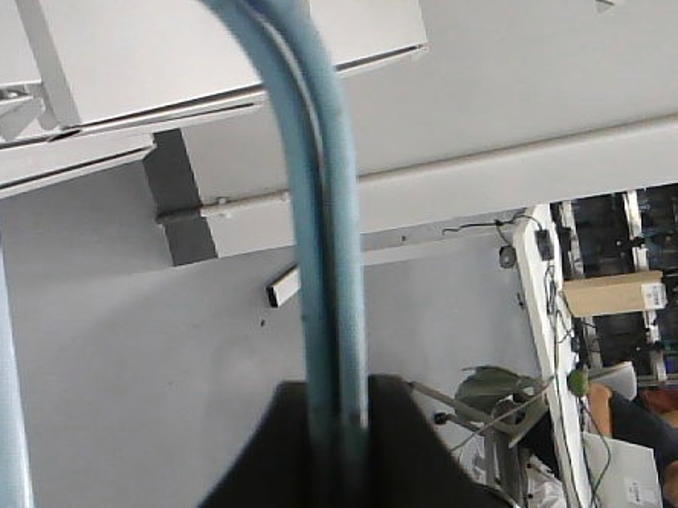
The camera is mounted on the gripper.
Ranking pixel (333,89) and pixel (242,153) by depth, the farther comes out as pixel (242,153).
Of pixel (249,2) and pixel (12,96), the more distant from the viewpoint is pixel (12,96).
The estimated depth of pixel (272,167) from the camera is 1.48 meters.
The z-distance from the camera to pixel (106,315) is 1.43 meters.
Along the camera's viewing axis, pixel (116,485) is 1.41 meters out.
